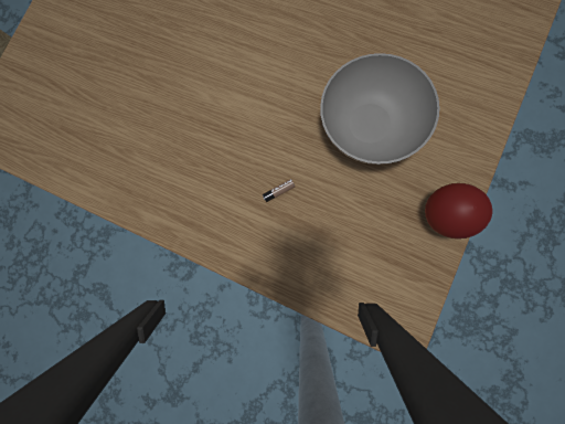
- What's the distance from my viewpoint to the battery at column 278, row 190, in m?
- 0.388 m
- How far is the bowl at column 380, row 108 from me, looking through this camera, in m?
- 0.400 m
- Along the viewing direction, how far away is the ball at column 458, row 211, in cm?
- 31.1 cm
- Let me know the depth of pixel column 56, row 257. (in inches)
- 50.3 in
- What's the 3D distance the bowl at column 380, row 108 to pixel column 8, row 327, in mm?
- 1859 mm
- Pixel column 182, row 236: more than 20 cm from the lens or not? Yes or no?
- yes
